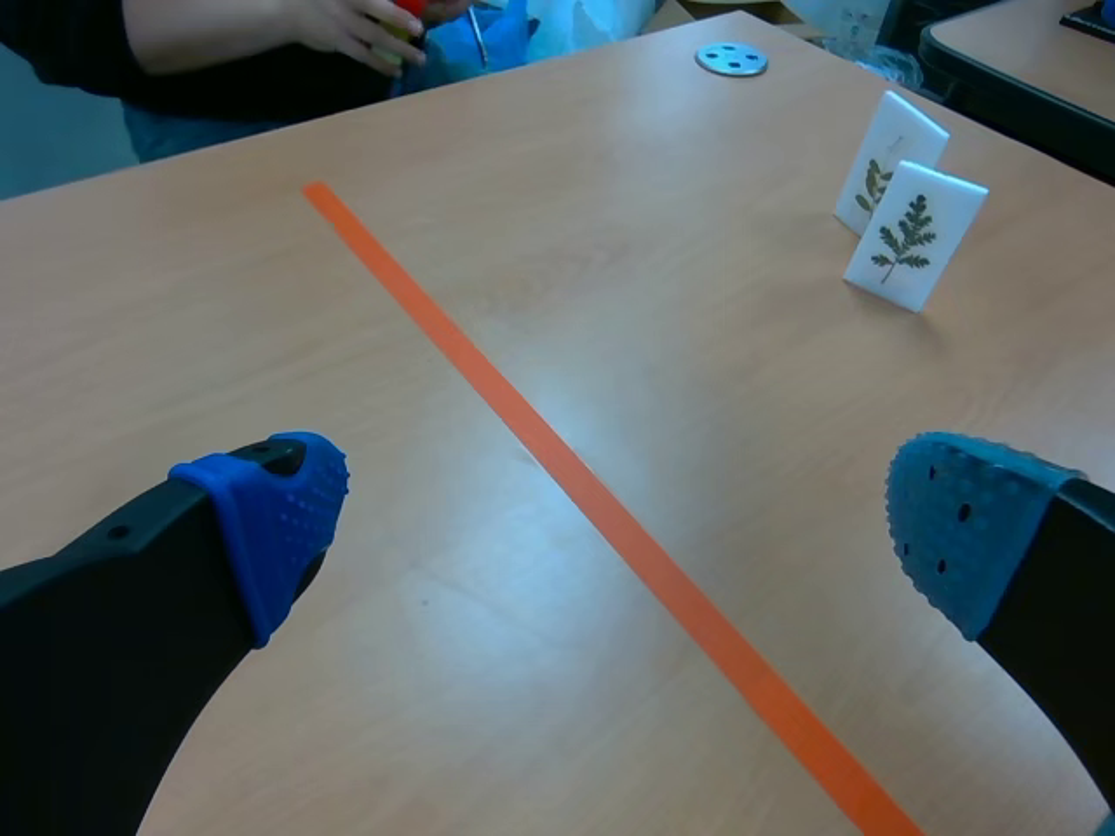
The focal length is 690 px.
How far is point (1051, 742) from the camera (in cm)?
29.0
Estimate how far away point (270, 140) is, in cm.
53.6
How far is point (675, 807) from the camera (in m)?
0.266
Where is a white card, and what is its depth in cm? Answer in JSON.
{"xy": [927, 209], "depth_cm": 42.8}
